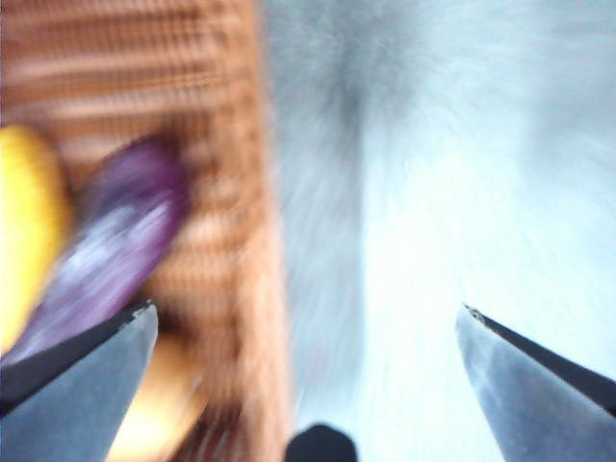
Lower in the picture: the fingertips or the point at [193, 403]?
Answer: the point at [193, 403]
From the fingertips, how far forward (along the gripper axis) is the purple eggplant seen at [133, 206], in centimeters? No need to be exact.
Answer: 4 centimeters
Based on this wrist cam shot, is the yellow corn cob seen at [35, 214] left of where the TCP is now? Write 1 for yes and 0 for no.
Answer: 1
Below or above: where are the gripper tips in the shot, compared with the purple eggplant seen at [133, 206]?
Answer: below
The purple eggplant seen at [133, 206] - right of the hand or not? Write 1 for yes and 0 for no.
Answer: 0
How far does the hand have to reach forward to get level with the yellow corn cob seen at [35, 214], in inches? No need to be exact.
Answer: 3 inches
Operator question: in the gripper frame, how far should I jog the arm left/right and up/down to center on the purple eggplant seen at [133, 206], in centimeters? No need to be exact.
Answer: left by 7 centimeters, up by 2 centimeters
